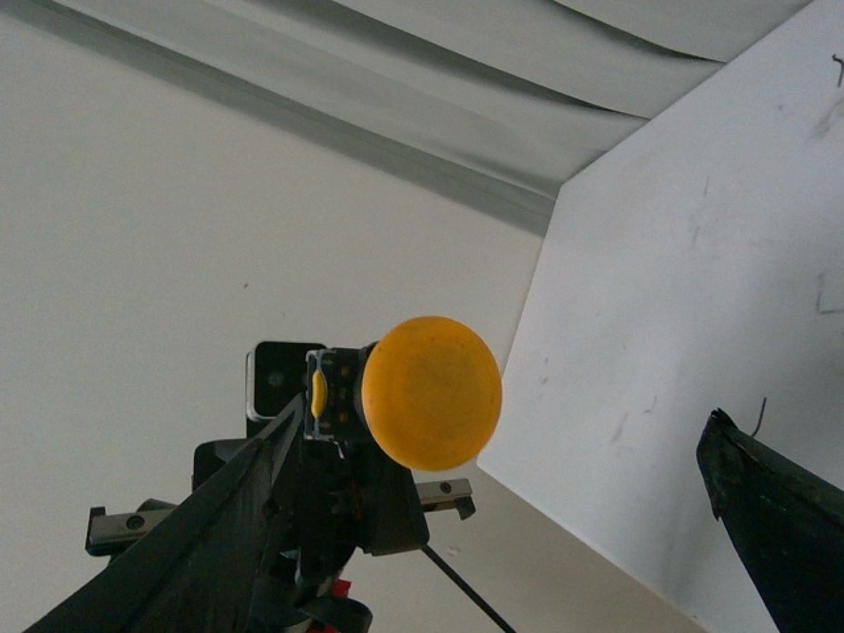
Give me the width of the yellow button located at <431, 379>, please.
A: 35 millimeters
B: 16 millimeters
A

Estimate the distance between the camera and the yellow button located at <431, 379>.
A: 194 millimeters
B: 124 millimeters
B

